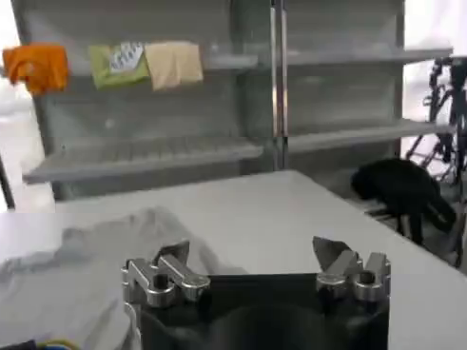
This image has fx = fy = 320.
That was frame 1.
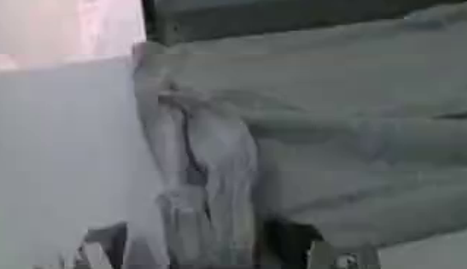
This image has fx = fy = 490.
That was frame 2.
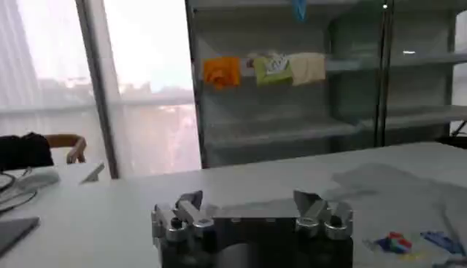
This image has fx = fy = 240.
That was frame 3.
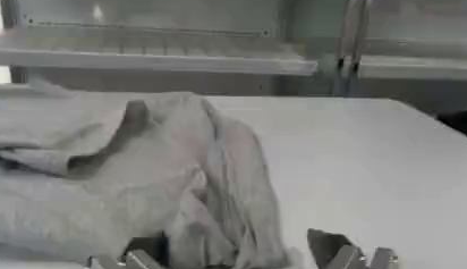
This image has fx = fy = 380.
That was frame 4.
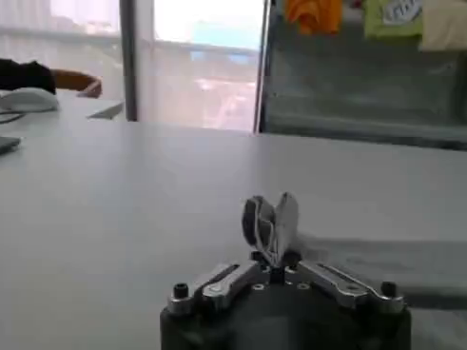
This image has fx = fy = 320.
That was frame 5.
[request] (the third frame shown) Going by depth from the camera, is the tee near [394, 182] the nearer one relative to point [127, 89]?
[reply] yes
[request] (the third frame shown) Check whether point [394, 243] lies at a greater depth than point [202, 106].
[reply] no
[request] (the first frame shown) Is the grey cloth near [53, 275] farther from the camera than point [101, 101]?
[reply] no
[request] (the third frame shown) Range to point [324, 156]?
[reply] about 2.5 feet
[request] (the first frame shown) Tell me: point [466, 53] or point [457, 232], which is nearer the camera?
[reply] point [457, 232]
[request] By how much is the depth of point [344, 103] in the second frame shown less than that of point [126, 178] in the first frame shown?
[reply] 4.0 feet
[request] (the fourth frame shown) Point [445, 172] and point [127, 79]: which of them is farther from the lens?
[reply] point [127, 79]
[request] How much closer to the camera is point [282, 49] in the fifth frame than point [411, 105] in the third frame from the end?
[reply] 1.4 feet
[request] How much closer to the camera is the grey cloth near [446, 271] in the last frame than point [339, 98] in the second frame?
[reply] 0.4 feet
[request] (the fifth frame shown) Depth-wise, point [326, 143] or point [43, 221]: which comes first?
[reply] point [43, 221]
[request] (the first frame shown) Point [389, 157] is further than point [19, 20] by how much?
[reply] about 1.8 feet
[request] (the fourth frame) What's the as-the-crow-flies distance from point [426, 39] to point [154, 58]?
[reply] about 3.7 feet
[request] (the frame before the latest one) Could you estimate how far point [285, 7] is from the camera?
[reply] about 4.5 feet
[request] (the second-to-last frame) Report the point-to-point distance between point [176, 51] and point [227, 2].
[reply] about 1.3 feet
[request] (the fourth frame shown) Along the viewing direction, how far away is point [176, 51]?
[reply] about 3.4 feet
